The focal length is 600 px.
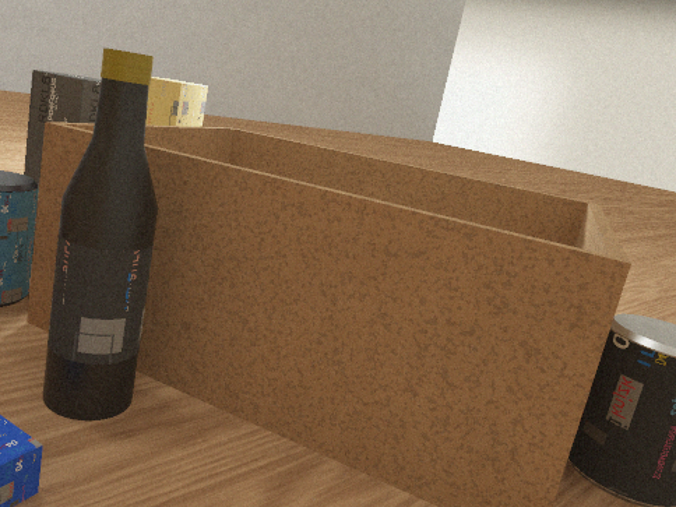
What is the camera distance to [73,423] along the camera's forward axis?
362 mm

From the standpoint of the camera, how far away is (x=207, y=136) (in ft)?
2.126

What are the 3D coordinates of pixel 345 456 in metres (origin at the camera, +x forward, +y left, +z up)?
(0.395, -0.003, -0.129)

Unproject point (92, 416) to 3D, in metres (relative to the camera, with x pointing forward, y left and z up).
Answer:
(0.370, 0.157, -0.105)

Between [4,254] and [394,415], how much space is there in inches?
13.48

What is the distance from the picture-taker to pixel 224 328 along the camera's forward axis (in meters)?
0.410

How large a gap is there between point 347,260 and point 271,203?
0.061 m

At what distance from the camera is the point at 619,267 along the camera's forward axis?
1.070 feet

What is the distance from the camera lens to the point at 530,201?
0.613 metres

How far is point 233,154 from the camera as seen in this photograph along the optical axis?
2.318 feet

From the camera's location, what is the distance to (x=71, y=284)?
0.345 m

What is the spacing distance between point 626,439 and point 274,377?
23.1 cm

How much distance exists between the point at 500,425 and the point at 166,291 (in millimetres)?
231

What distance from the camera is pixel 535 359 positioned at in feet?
1.139
